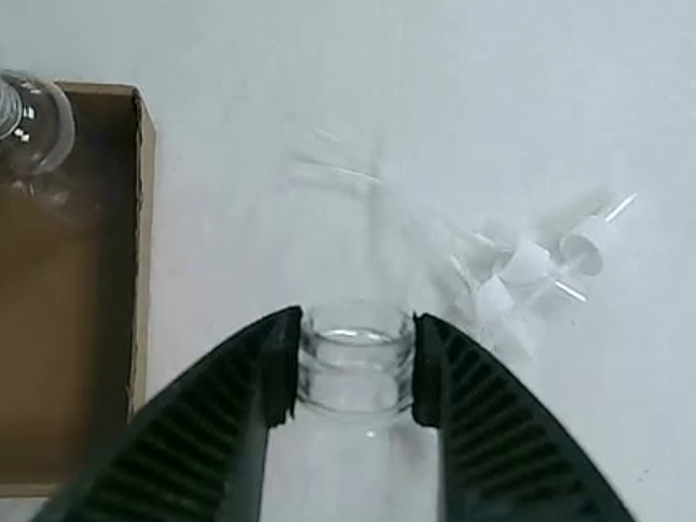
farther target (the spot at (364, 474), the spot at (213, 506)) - the spot at (364, 474)
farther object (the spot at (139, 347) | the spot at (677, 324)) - the spot at (677, 324)
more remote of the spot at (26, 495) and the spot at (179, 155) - the spot at (179, 155)
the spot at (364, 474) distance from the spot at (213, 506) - 10 inches
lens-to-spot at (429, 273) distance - 14 inches
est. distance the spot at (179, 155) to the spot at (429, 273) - 5 inches
